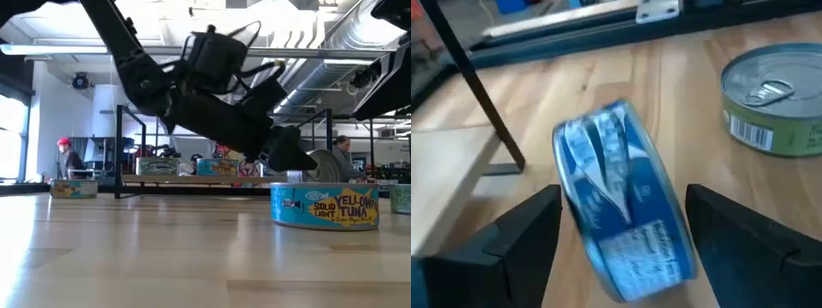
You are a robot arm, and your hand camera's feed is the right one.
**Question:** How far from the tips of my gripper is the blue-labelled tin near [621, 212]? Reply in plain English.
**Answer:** 0.6 in in a straight line.

